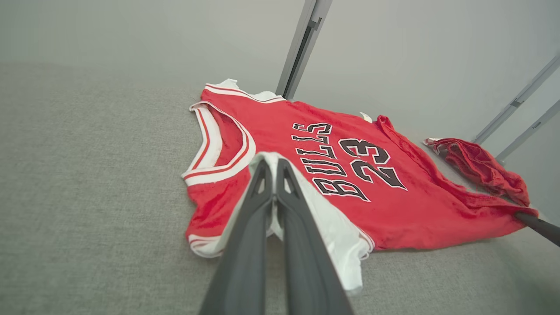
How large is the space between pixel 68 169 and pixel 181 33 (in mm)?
508

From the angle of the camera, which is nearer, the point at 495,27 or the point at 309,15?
the point at 309,15

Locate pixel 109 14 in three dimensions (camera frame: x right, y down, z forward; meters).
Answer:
(-0.422, -0.331, 0.506)

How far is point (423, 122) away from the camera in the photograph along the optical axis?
0.940 m

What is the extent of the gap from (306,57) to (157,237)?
655 millimetres

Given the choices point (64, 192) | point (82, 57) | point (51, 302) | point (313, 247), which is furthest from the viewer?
point (82, 57)

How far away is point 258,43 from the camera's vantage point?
61.9 cm

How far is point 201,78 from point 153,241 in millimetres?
583

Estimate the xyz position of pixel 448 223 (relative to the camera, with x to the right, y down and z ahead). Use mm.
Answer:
(214, 95, 267)

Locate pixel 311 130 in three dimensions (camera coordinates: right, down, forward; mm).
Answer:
(51, -31, 354)

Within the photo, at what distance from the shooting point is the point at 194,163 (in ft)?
0.748

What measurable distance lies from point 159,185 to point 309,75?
62.8 cm

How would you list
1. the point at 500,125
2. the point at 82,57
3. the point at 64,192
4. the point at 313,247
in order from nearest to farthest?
1. the point at 313,247
2. the point at 64,192
3. the point at 82,57
4. the point at 500,125

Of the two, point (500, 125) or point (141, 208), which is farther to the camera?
point (500, 125)

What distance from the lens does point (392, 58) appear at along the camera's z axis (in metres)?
0.725

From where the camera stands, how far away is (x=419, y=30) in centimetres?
67.8

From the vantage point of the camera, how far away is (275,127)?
1.087 ft

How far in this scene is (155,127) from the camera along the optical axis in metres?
0.260

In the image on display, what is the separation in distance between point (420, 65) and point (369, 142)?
0.607 m

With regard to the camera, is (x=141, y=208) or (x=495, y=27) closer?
(x=141, y=208)

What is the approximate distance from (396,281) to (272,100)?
0.325 m

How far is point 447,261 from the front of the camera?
0.236 metres

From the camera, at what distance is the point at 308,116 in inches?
15.47
